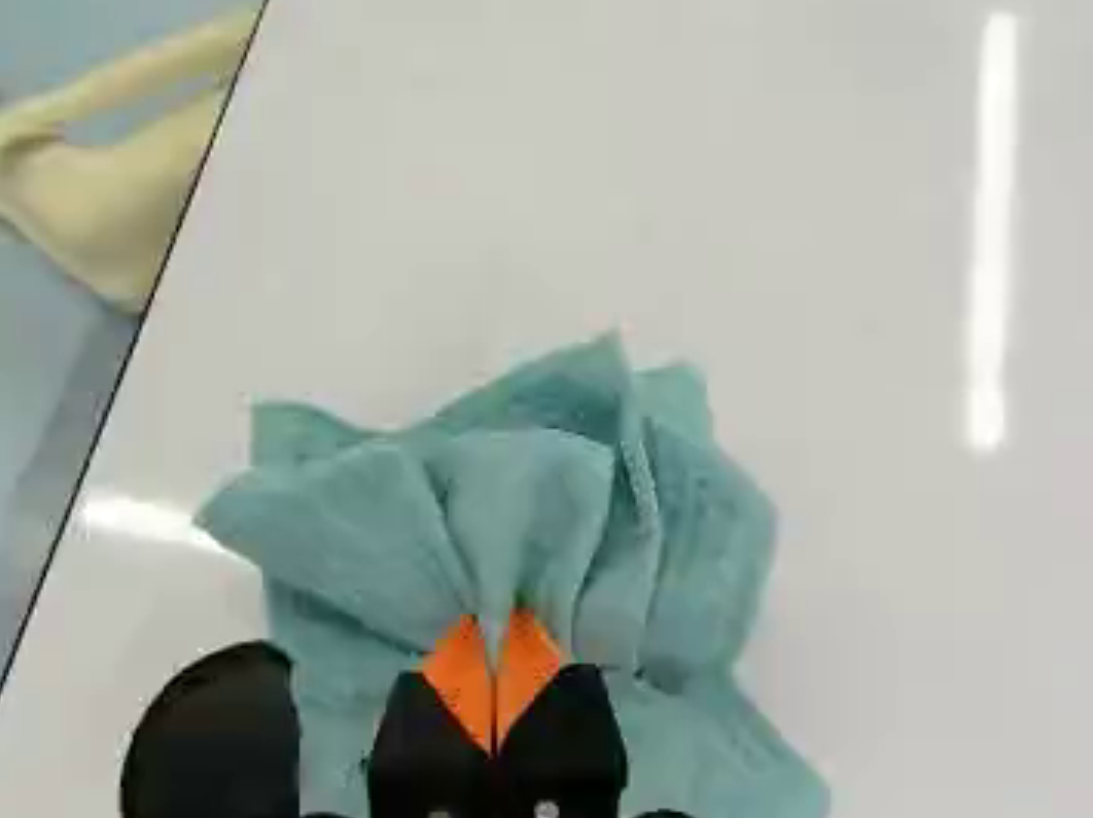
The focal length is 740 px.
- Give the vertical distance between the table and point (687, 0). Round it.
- Its height is 0 centimeters.
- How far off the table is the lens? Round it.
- It's 26 centimeters up.
